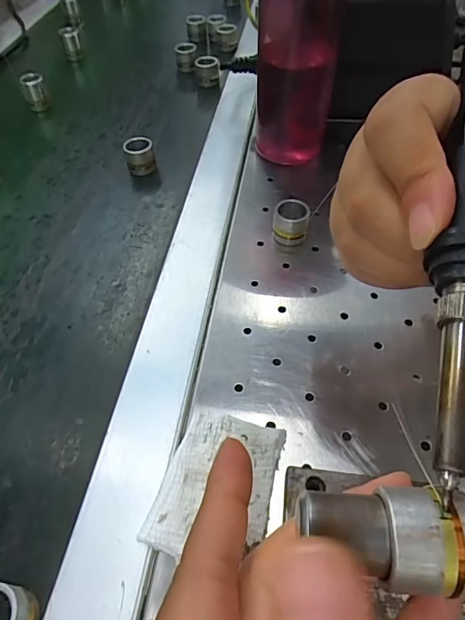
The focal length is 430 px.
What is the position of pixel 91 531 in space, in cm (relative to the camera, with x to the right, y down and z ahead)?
(-6.4, 10.1, 19.7)

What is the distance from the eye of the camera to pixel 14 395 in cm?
24.8

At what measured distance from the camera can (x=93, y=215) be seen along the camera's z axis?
0.345 meters

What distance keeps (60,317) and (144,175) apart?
6.20 inches

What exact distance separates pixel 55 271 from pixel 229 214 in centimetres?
13.3

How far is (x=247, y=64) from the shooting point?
396 millimetres

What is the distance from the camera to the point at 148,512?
20.0 centimetres

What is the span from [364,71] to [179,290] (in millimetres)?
264

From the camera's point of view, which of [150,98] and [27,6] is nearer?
[150,98]

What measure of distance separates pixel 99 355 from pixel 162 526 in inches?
4.25

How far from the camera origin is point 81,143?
0.416 m

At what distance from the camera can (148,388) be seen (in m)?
0.242

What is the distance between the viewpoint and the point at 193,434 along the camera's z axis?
0.707 ft

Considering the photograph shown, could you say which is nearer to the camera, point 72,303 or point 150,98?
point 72,303

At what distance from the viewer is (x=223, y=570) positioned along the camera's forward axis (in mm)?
123

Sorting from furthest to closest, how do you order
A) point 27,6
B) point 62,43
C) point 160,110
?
point 27,6, point 62,43, point 160,110

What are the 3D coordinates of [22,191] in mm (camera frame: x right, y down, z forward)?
(-183, -103, 376)

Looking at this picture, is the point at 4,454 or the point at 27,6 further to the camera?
the point at 27,6

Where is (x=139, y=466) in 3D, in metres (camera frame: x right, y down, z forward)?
(-0.046, 0.077, 0.215)

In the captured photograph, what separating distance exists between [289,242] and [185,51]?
349mm

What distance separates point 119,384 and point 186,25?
1.810 ft

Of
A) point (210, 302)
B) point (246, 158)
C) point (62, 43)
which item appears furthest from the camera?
point (62, 43)

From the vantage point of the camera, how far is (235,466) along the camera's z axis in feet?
0.480
